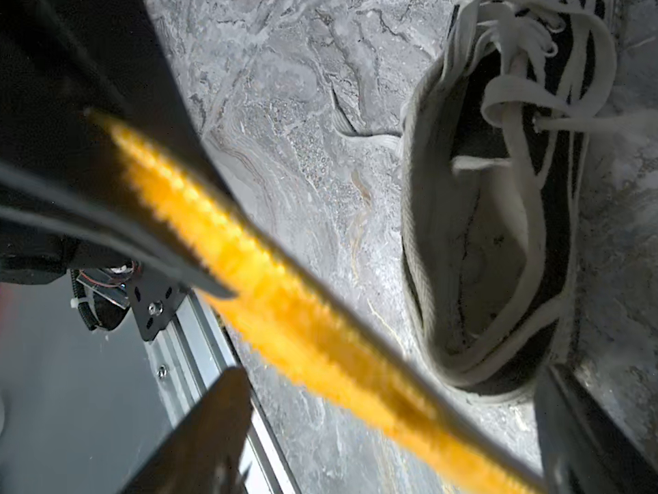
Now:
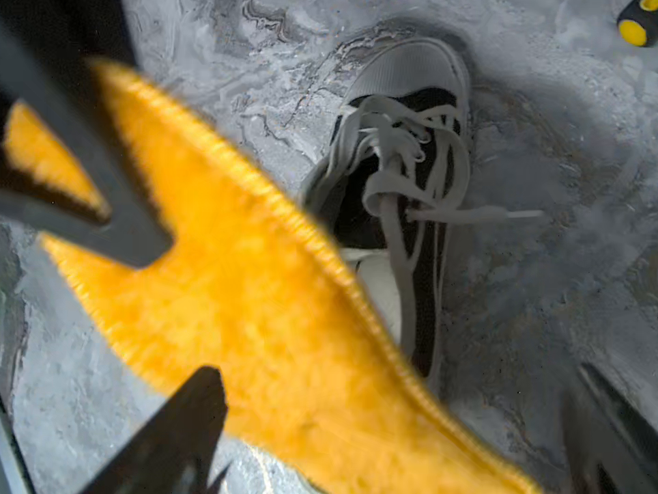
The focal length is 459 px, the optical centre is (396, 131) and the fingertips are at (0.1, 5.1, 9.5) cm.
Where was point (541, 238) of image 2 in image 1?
out of view
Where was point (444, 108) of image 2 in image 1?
out of view
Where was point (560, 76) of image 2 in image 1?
out of view
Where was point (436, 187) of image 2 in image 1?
[571, 87]
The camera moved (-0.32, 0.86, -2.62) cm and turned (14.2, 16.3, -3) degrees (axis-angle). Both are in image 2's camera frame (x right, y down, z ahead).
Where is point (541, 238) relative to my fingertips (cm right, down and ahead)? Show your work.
Same point in image 1: out of view, so can't triangulate
Depth: about 26.4 cm
Right of the camera: about 8.4 cm
Down from the camera: about 5.7 cm
Offset = (right, down, depth) - fingertips = (8.4, 5.7, 26.4) - (0.1, 5.1, 9.5) = (8.3, 0.6, 16.9) cm
Between the fingers? no
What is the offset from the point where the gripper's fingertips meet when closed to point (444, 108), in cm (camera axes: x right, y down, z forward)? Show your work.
Same point in image 1: out of view, so can't triangulate
Depth: about 27.0 cm
Right of the camera = (x - centre x) * depth / focal length = (444 - 396) * 27.0 / 459 = 2.8 cm
Down from the camera = (y - centre y) * depth / focal length = (108 - 131) * 27.0 / 459 = -1.4 cm
Offset = (right, down, depth) - fingertips = (2.8, -1.4, 27.0) - (0.1, 5.1, 9.5) = (2.7, -6.5, 17.5) cm
Between the fingers? no
